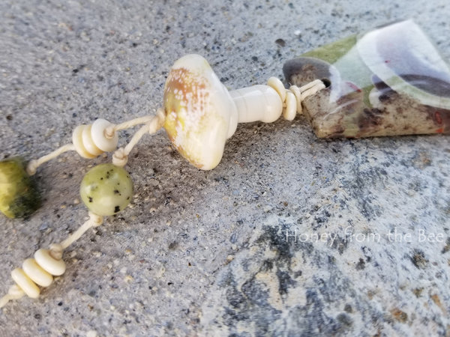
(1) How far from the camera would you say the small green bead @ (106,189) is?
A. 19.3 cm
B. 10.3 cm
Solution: B
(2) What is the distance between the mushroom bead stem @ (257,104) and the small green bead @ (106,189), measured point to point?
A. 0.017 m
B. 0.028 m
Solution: B
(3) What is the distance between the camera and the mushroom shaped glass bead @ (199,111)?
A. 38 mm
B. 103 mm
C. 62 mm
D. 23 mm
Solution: B
